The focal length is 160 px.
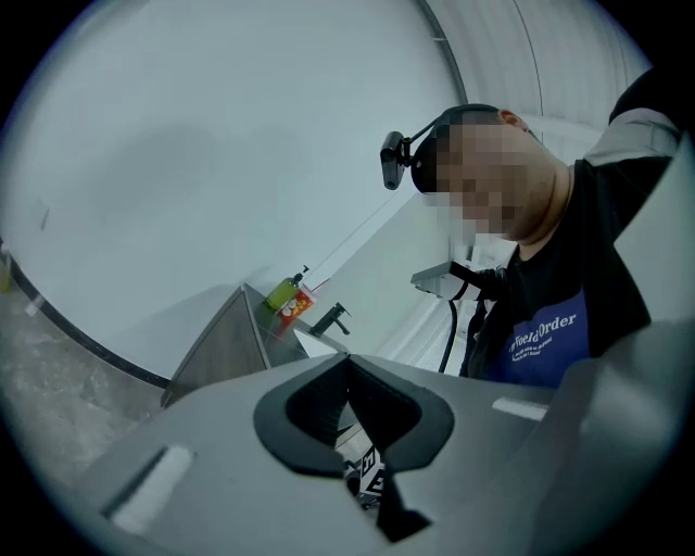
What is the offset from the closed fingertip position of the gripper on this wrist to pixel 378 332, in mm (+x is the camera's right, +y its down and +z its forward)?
(361, 541, 1537)

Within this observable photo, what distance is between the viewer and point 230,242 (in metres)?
0.48

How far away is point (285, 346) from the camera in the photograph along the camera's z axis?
380 millimetres

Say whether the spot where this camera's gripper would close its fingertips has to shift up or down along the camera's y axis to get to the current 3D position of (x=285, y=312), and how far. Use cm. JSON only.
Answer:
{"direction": "down", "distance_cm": 7.3}

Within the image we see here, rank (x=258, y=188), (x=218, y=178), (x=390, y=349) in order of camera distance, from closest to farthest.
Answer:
(x=218, y=178)
(x=258, y=188)
(x=390, y=349)

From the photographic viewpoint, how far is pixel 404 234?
121.4 cm

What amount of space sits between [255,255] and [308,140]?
452 mm

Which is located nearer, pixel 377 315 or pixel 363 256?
pixel 363 256

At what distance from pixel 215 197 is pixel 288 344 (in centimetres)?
48.5

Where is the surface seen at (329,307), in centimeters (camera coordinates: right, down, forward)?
(-8.8, 20.5, 104.7)

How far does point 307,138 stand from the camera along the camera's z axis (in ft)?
1.54

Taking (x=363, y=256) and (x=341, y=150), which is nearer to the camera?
(x=341, y=150)

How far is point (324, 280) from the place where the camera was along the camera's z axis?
30.40 inches

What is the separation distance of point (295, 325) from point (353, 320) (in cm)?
74.7

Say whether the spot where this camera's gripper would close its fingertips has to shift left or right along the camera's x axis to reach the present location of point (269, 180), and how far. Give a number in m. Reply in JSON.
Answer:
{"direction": "left", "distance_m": 0.248}

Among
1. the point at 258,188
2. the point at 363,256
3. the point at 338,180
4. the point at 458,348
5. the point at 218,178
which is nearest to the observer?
the point at 218,178

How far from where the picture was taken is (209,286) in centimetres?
48.1

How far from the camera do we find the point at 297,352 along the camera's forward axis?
0.41m

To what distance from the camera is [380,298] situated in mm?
1378

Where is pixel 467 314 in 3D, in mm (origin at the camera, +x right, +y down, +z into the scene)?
(2757, 850, 3090)

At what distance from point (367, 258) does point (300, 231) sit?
57.1cm

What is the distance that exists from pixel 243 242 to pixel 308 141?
0.42m

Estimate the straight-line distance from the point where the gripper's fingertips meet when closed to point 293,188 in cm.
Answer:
58.0

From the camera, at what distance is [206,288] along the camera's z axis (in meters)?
0.48

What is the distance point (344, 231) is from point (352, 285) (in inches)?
17.61

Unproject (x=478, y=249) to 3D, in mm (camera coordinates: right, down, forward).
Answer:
(1743, -348, 1756)
